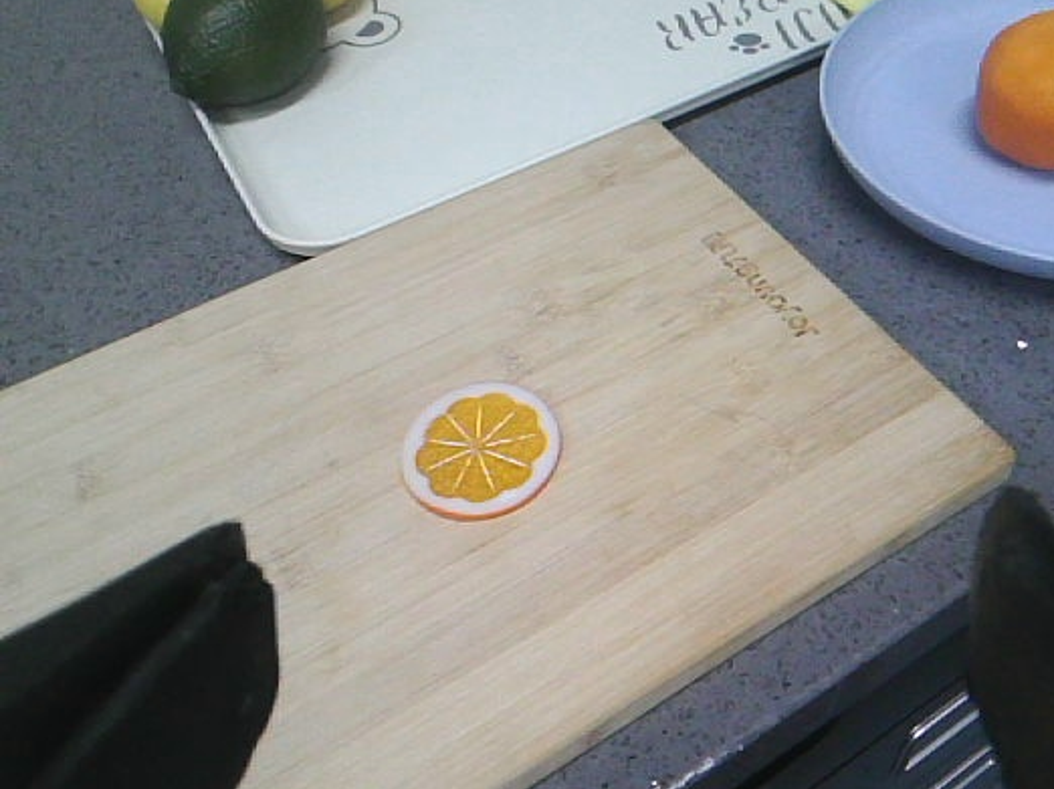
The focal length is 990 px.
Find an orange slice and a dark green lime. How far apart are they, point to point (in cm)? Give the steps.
Orange slice: at (481, 448), depth: about 35.5 cm
Dark green lime: at (245, 29), depth: about 48.0 cm
Gap across the image: about 23.6 cm
Depth gap = 48.0 - 35.5 = 12.5 cm
Straight-line distance = sqrt(gap across the image^2 + depth gap^2) = sqrt(23.6^2 + 12.5^2) = 26.7 cm
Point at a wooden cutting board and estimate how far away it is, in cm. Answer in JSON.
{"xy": [760, 444], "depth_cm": 35.6}
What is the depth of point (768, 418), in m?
0.363
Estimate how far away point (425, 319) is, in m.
0.402
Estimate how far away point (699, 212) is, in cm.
43.5
